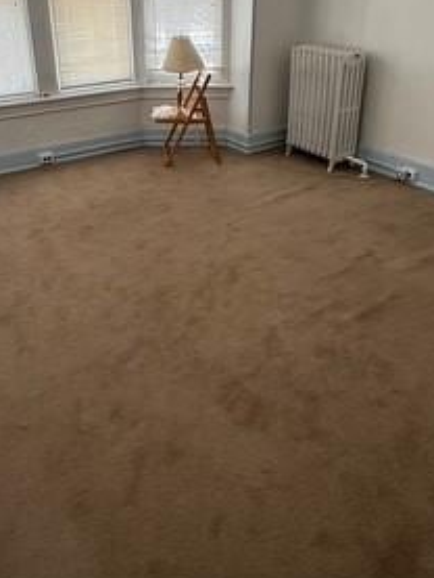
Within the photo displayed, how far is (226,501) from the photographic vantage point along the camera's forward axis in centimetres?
172

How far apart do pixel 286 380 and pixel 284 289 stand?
65cm

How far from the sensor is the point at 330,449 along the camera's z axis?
1.88 metres

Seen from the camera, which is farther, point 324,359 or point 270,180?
point 270,180

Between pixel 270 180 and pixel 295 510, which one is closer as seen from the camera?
pixel 295 510

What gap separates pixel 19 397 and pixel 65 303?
24.1 inches

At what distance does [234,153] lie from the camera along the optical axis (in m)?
4.44

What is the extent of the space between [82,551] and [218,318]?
1.14 meters

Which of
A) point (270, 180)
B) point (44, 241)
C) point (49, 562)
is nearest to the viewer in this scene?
point (49, 562)

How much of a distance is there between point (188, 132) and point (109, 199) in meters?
1.38

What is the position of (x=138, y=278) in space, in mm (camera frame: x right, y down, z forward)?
(-414, -82, 2750)

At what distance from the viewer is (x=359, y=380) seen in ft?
7.05

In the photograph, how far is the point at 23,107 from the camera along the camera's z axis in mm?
3890

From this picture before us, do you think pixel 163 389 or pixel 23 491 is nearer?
pixel 23 491

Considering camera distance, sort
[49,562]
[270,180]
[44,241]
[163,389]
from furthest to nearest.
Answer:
[270,180] > [44,241] > [163,389] > [49,562]

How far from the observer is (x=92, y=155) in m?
4.38

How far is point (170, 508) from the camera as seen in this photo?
5.56 feet

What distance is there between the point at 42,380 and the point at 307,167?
279cm

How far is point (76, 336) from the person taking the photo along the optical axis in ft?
7.73

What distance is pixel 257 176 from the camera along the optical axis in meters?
3.96

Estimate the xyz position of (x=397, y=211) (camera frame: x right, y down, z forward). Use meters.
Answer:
(1.17, -0.54, 3.47)

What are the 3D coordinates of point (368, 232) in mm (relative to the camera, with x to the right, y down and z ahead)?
(903, -373, 3203)

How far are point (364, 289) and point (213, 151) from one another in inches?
81.5
